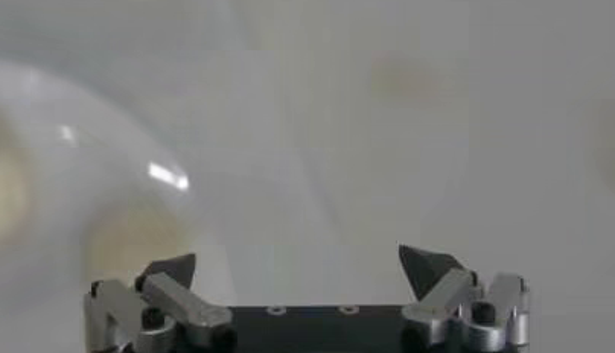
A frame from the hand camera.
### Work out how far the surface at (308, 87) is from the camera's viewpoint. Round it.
Close to 61 centimeters.

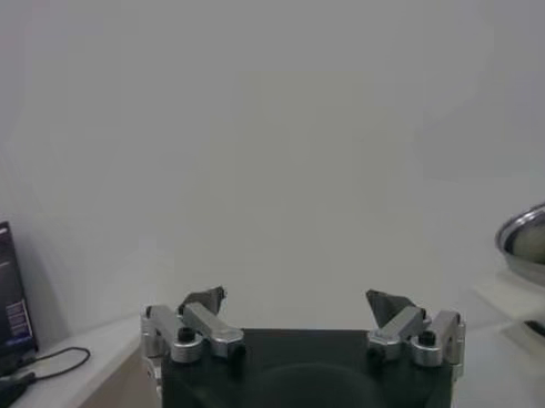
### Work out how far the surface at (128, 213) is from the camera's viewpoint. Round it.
Close to 72 centimeters.

